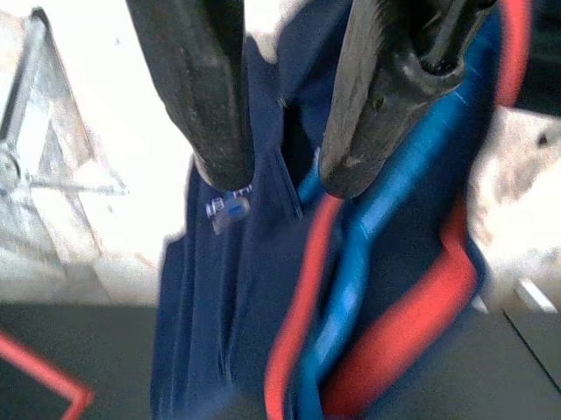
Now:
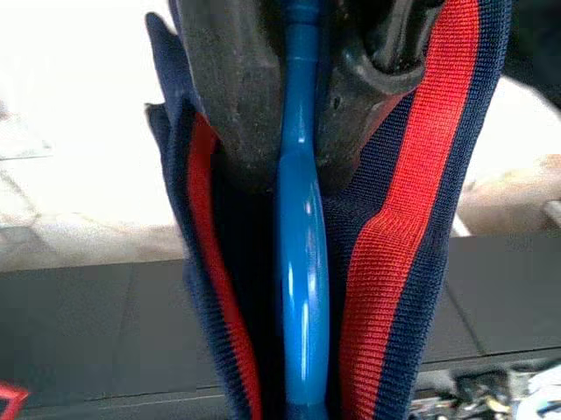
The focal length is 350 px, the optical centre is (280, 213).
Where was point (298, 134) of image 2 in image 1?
moved
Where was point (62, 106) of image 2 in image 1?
[143, 147]
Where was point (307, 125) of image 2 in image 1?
moved
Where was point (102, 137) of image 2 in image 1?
[174, 178]
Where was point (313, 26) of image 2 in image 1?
moved
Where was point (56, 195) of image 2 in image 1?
[121, 234]
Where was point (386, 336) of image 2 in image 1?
moved
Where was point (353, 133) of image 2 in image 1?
on the gripper
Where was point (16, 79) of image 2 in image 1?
[108, 121]
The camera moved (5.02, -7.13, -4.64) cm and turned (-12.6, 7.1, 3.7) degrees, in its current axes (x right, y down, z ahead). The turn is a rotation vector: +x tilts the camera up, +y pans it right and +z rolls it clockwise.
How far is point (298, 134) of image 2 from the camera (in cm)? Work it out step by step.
Same point in image 1: it moved, so can't triangulate
Estimated depth ≈ 6.7 cm
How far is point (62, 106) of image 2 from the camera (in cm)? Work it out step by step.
Same point in image 1: (143, 147)
Lens distortion: small
Without the rotation = (143, 147) rotated by (12.6, -7.1, -3.7) degrees = (71, 67)
Shift in y = 67 - 106 = -39 px
Pixels from centre = 67 - 213 = -146 px
Depth = (focal length × move down - pixels from centre × move ahead) / shift = (350 × (-7.13) - (-146) × (-4.64)) / (-39) = (-2495.5 - 677.44) / (-39) = -3172.94 / (-39) = 81.4 cm
